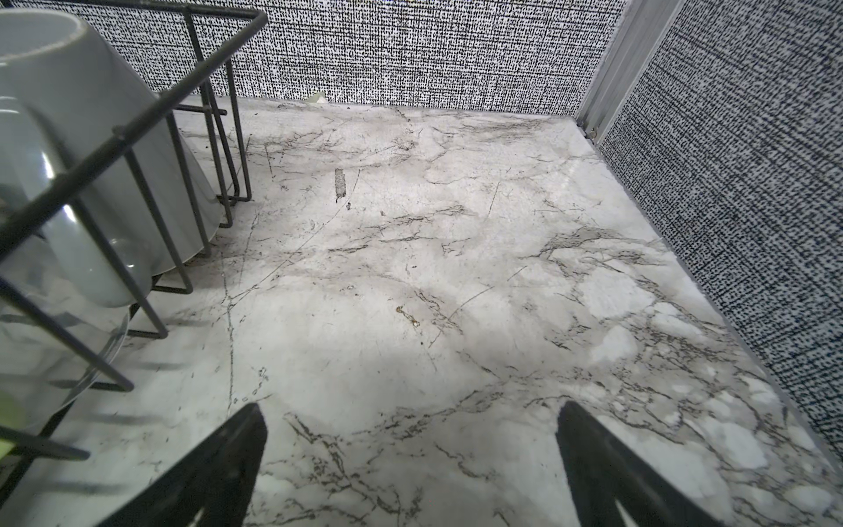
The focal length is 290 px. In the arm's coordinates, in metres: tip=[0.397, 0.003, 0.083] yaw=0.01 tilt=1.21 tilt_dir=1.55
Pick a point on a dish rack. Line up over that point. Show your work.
Dish rack: at (121, 145)
Going straight down, the gripper lands at: (396, 464)
Error right in the picture ≈ -0.096 m
Error up in the picture ≈ 0.063 m
Picture right, in the arm's axes = (cos(yaw), sin(yaw)) = (cos(0.01), sin(0.01)) = (1.000, 0.010)
Picture up, in the arm's axes = (-sin(yaw), cos(yaw)) = (-0.010, 1.000)
Move = error right · picture right + error up · picture up = -0.096 · (1.000, 0.010) + 0.063 · (-0.010, 1.000) = (-0.097, 0.062) m
Target = tip + move = (0.397, 0.003) + (-0.097, 0.062) = (0.300, 0.065) m
Distance to move = √((-0.097)² + 0.062²) = 0.115 m
Lined up before moving (within 0.02 m)? 0.115 ≥ 0.02, so no
